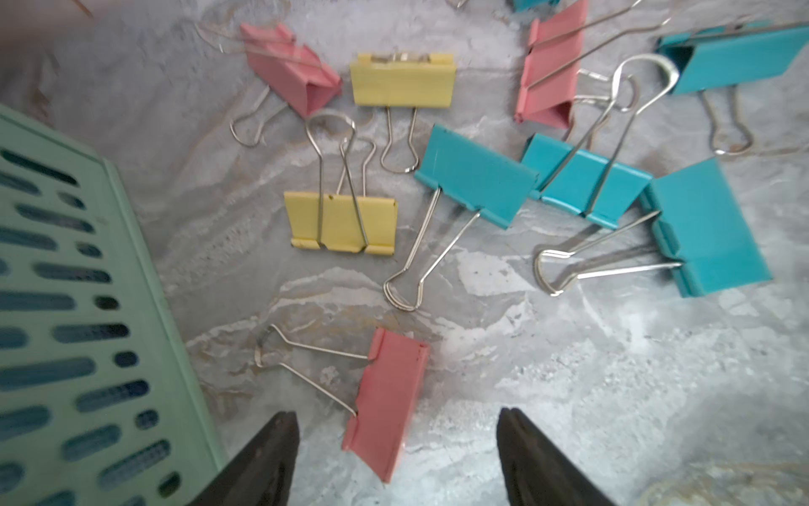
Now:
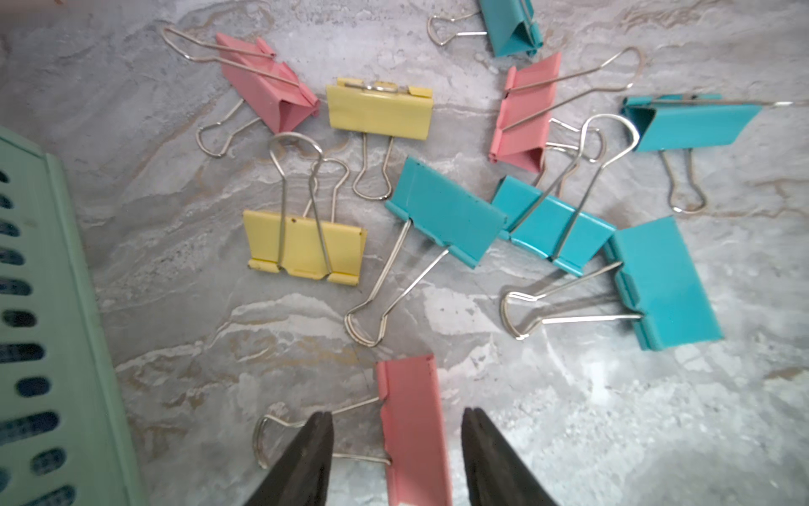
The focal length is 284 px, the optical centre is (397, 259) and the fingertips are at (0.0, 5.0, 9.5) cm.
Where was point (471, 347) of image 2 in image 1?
[507, 306]
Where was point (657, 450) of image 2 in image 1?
[700, 394]
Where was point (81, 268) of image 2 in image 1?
[146, 258]
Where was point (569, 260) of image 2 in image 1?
[604, 214]
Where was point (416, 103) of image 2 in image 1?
[438, 70]
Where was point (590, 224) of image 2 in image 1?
[625, 175]
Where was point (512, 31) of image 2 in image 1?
out of view
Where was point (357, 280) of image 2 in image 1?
[393, 250]
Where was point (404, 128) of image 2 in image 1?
[428, 97]
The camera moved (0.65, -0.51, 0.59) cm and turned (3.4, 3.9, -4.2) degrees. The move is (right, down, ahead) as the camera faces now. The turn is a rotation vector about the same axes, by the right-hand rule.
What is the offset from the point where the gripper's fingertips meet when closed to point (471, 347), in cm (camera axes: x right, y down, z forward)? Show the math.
Same point in image 1: (507, 306)
Lens distortion: small, but non-square pixels can throw off triangulation
Estimated depth: about 12.4 cm
Right of the camera: about 3.3 cm
Down from the camera: about 3.6 cm
From the fingertips = (right, down, depth) - fingertips = (3.3, 3.6, 12.4) - (0.0, 5.0, 9.5) = (3.3, -1.4, 2.9) cm
Is that point where the fingertips would close? no
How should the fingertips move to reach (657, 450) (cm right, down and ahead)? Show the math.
Same point in image 1: (700, 394)
Lens distortion: small, but non-square pixels can throw off triangulation
Estimated depth: about 11.9 cm
Right of the camera: about 11.0 cm
Down from the camera: about 7.5 cm
From the fingertips = (right, down, depth) - fingertips = (11.0, 7.5, 11.9) - (0.0, 5.0, 9.5) = (11.0, 2.5, 2.4) cm
Is that point where the fingertips would close? no
